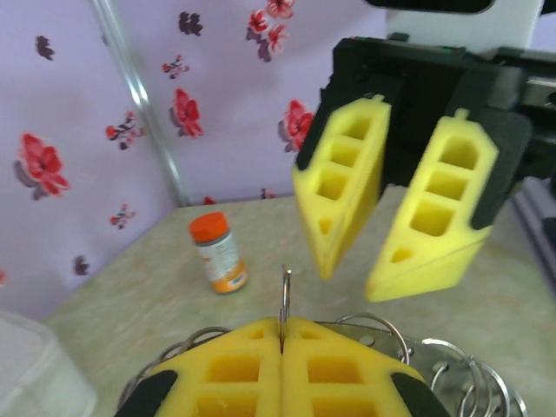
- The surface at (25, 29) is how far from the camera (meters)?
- 0.599 m
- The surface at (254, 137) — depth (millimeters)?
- 777 mm
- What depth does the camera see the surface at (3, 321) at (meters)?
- 0.395 m
